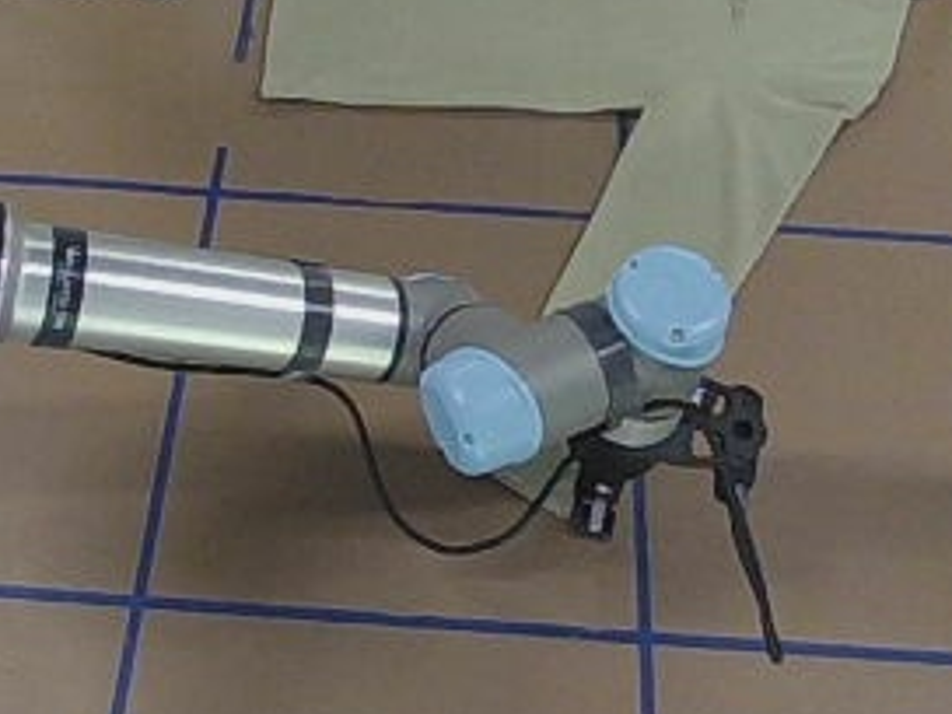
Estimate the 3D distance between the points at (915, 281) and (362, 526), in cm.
56.2
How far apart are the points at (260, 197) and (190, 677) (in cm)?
45.9
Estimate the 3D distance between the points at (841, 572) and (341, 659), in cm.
40.7
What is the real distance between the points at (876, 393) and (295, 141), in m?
0.590
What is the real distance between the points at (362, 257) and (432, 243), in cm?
6.8
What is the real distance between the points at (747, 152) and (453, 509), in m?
0.483
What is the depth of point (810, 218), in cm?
123.6
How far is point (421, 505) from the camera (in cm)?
106.4
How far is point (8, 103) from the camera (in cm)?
131.8
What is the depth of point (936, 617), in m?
1.014
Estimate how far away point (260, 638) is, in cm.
100.3
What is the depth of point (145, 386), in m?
1.130
